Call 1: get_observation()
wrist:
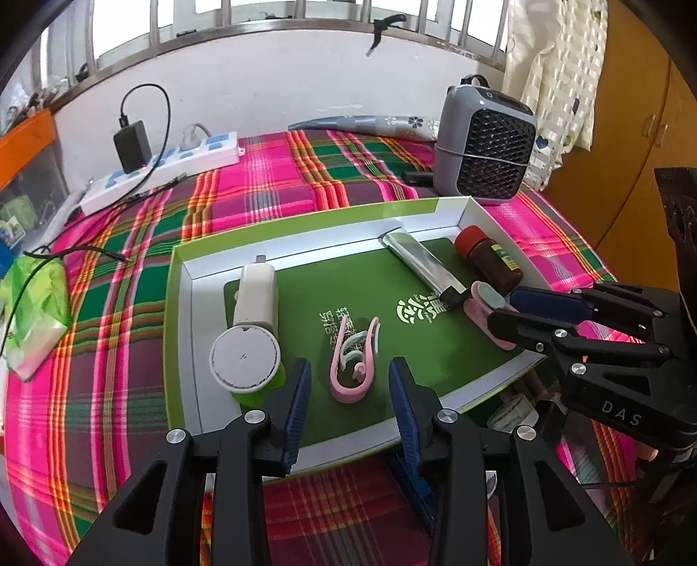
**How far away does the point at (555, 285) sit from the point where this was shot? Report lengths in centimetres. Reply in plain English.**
Around 20.3 cm.

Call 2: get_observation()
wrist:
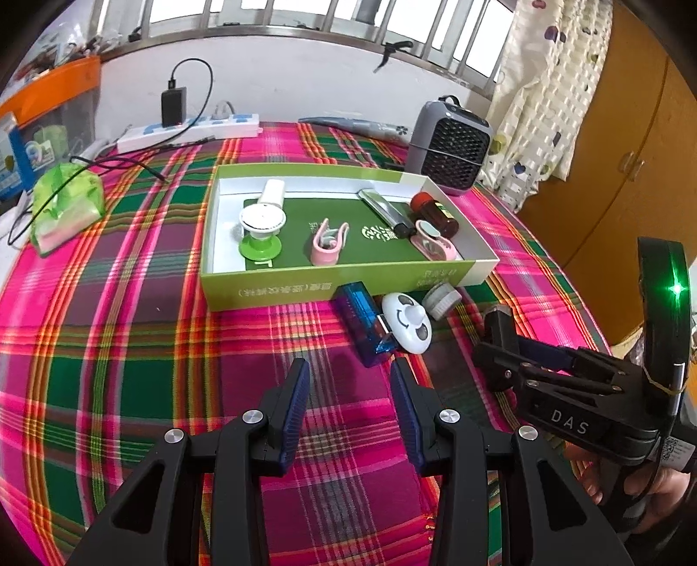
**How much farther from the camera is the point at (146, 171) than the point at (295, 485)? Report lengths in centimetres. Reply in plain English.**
14.1 cm, approximately.

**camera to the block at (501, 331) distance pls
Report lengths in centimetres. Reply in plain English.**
16.5 cm from the camera.

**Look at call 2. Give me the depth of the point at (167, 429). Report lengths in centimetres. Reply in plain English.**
I'd say 10.7 cm.

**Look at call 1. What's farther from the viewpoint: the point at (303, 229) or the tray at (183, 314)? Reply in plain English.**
The point at (303, 229) is the farther one.

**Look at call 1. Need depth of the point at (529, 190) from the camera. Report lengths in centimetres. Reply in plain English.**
About 33.3 cm from the camera.

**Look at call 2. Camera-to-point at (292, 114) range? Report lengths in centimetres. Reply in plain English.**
Looks like 52.4 cm.

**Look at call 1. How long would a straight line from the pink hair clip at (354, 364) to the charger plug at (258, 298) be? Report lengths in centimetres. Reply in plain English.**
I'd say 6.1 cm.

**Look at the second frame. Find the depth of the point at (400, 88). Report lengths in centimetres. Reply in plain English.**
It's roughly 54.2 cm from the lens.

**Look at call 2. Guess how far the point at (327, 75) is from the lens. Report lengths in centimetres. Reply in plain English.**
Approximately 46.9 cm.

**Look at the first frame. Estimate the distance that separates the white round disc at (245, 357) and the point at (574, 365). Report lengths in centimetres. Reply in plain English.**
About 14.5 cm, straight-line.

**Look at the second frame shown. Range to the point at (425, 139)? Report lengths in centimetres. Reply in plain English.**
Roughly 29.3 cm.

